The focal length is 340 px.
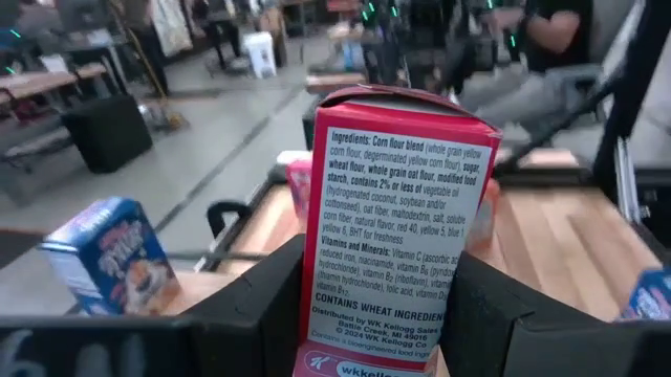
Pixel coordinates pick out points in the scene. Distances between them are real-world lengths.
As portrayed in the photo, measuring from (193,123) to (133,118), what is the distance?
889 millimetres

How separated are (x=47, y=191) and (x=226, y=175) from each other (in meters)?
1.681

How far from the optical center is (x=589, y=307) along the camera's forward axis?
0.473 meters

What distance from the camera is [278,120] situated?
3.972m

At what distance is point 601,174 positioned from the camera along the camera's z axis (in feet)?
2.265

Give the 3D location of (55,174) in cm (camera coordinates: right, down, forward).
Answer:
(-280.9, -17.0, 333.9)

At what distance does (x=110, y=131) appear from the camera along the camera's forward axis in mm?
3170

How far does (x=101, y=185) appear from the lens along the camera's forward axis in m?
3.024

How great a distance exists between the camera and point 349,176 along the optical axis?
76mm

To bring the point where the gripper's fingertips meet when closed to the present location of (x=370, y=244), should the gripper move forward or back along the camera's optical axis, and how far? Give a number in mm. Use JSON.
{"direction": "back", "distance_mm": 30}

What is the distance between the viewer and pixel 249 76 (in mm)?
5971

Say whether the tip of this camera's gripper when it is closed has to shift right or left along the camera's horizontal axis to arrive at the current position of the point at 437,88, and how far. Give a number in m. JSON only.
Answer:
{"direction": "right", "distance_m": 0.115}

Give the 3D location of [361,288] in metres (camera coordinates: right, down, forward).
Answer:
(0.006, 0.024, 0.083)

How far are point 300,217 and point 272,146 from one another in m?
2.762

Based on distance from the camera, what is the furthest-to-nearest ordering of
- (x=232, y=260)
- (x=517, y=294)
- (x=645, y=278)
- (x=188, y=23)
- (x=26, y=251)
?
1. (x=188, y=23)
2. (x=26, y=251)
3. (x=232, y=260)
4. (x=645, y=278)
5. (x=517, y=294)

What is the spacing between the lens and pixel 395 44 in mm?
455

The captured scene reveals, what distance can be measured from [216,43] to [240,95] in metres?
1.702

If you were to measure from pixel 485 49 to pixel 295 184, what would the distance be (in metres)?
0.416

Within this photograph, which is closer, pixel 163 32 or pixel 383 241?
pixel 383 241

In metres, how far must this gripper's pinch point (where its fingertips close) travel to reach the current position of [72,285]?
0.305

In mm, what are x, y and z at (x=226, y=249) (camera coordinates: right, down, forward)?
(-217, 115, 665)

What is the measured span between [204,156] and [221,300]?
3528mm

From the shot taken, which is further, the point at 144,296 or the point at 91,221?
the point at 144,296

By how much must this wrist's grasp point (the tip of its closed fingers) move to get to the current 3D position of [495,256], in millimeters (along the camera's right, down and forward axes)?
(259, 91, 467)

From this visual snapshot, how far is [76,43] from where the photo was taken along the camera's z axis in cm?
339.7

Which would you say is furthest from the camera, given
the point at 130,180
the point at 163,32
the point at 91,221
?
the point at 163,32

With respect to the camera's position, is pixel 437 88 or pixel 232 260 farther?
pixel 232 260
